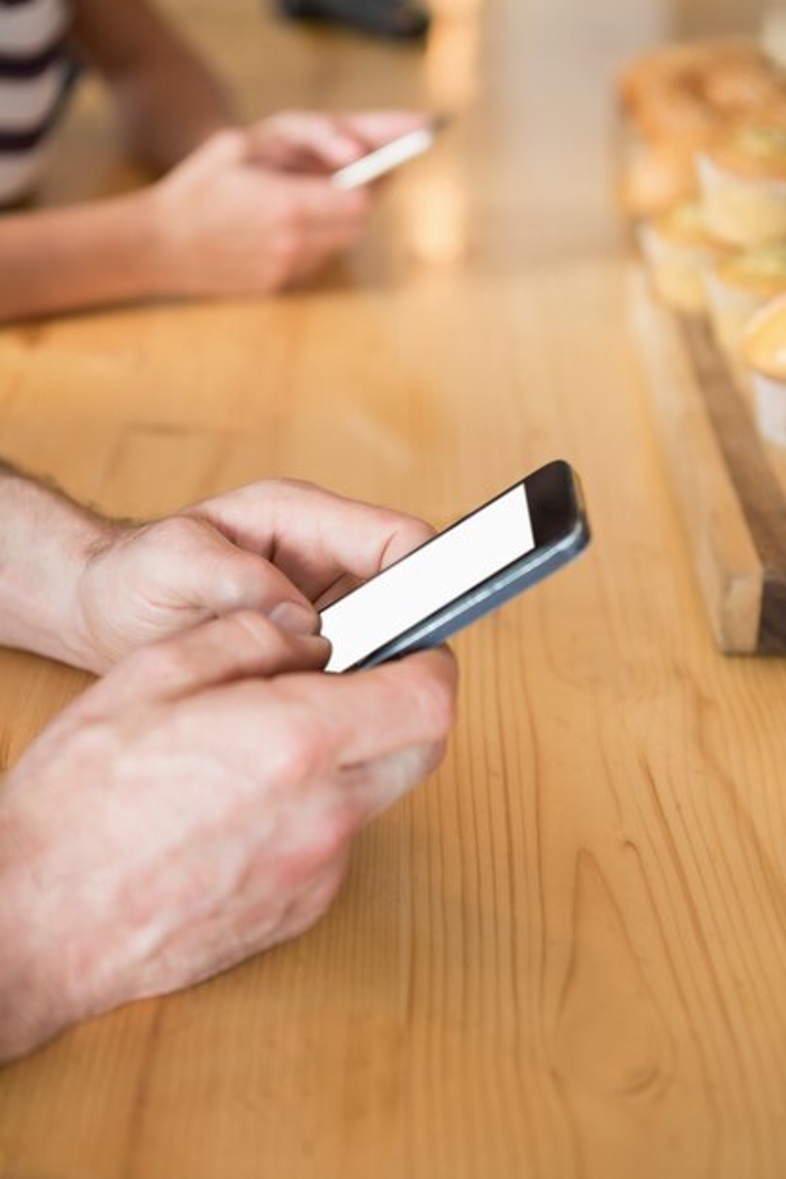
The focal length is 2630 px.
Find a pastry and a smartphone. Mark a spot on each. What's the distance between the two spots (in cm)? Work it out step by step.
Pastry: pixel (679, 257), depth ≈ 126.1 cm
Smartphone: pixel (462, 571), depth ≈ 80.8 cm
Offset in the image plane ≈ 19.3 cm
Depth offset = 126.1 - 80.8 = 45.3 cm
Straight-line distance = √(offset in the image plane² + depth offset²) = √(19.3² + 45.3²) = 49.2 cm
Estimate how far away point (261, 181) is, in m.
1.420
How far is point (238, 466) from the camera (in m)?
1.162
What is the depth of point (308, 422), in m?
1.216
